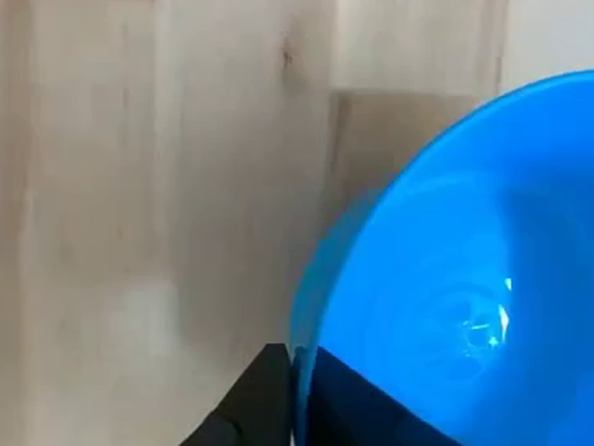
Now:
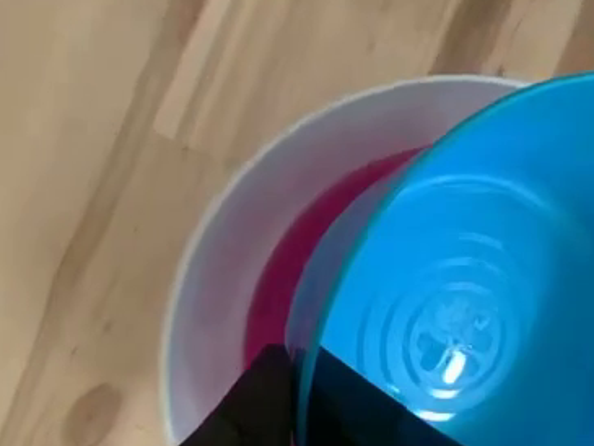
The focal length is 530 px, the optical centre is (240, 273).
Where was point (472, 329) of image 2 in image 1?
moved
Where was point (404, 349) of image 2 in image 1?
moved
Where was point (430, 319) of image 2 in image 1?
moved
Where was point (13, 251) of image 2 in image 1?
out of view
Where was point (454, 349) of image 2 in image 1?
moved
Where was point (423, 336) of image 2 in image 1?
moved
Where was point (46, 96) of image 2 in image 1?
out of view
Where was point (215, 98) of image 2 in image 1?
out of view
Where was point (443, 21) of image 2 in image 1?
out of view
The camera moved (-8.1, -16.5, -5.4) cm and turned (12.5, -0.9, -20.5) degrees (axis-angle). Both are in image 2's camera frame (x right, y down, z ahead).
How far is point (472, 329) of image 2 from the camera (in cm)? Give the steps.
Match in image 1: it moved, so can't triangulate
Depth ≈ 13.9 cm
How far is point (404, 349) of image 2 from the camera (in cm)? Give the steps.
Match in image 1: it moved, so can't triangulate
Depth ≈ 13.7 cm
